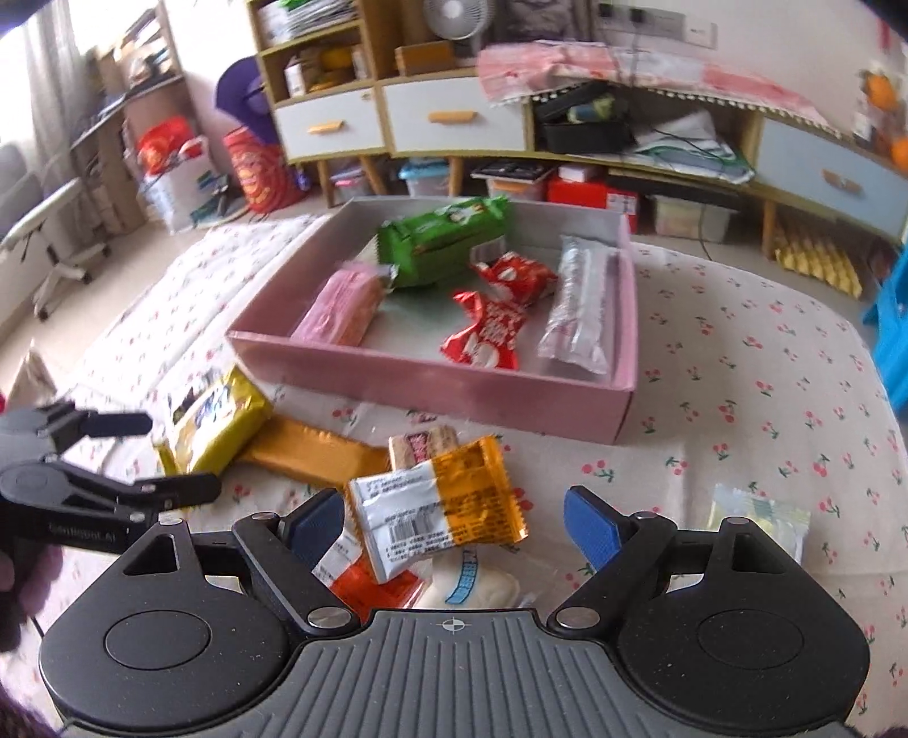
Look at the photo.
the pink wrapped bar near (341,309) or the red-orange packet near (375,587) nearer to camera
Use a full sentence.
In the depth comparison of the pink wrapped bar near (341,309) and the red-orange packet near (375,587), the closer one is the red-orange packet.

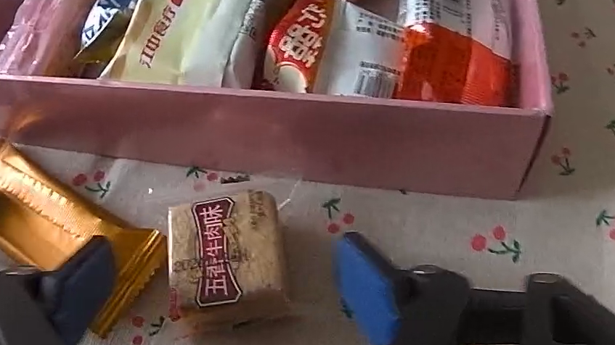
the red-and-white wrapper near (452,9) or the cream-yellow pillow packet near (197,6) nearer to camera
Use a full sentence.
In the depth comparison of the red-and-white wrapper near (452,9) and the cream-yellow pillow packet near (197,6), the closer one is the red-and-white wrapper.

